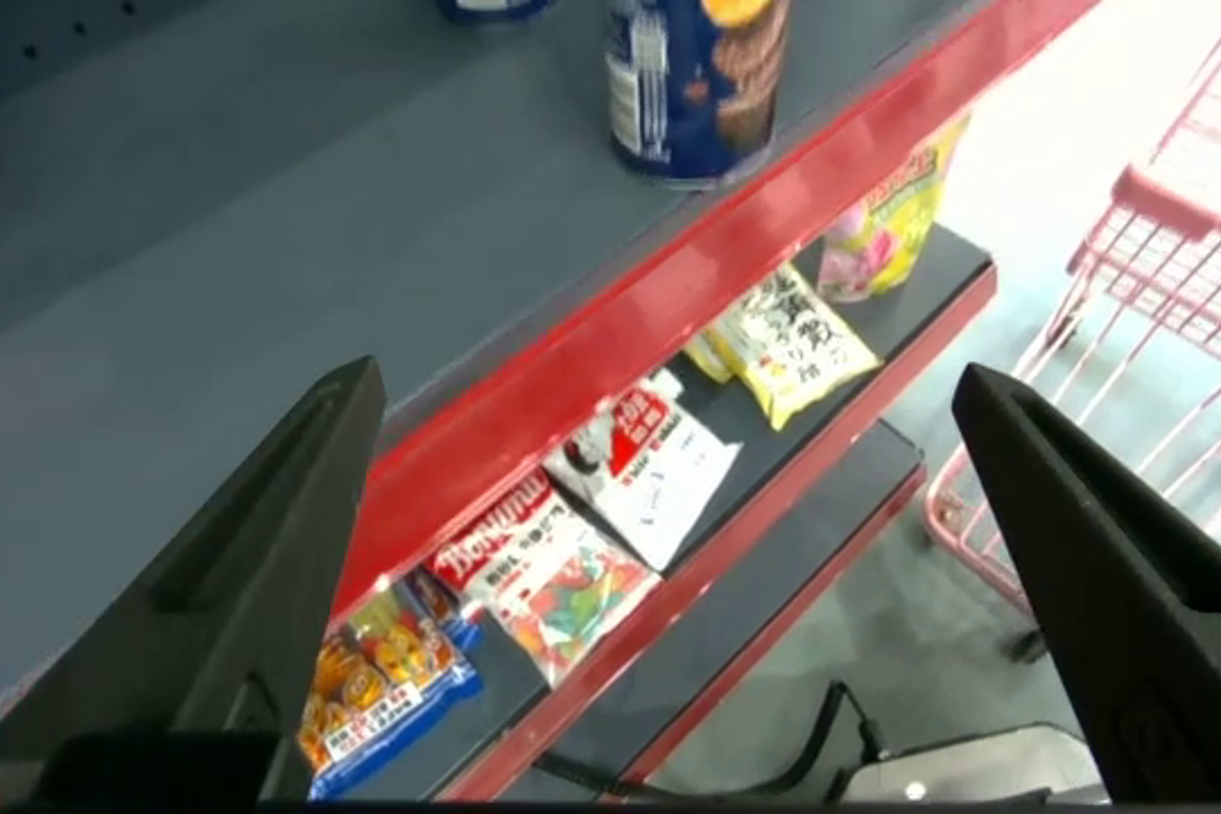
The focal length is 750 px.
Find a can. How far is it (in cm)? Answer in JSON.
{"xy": [697, 48], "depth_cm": 23.7}
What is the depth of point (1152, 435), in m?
1.233
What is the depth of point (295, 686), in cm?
9.2
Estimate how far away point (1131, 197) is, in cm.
58.6
